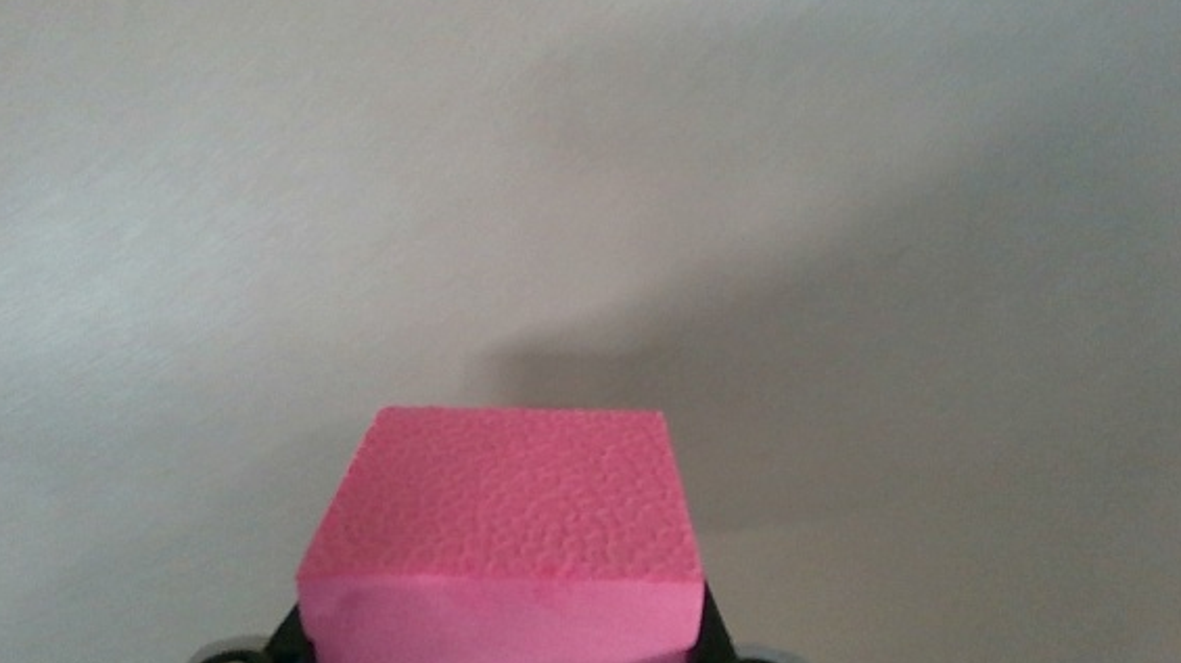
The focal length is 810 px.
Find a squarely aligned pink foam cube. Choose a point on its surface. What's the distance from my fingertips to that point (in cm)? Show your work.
Where the fingertips would meet: at (513, 622), depth: about 16.4 cm
Squarely aligned pink foam cube: at (500, 574), depth: about 11.6 cm
Forward = object depth - fingertip depth = 11.6 - 16.4 = -4.8 cm
Right of the fingertips: about 0.1 cm
Down from the fingertips: about -2.5 cm
Total distance = sqrt(forward^2 + right^2 + down^2) = sqrt((-4.8)^2 + 0.1^2 + (-2.5)^2) = 5.4 cm
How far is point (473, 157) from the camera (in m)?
0.207
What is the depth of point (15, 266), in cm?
20.8
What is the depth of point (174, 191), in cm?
20.6
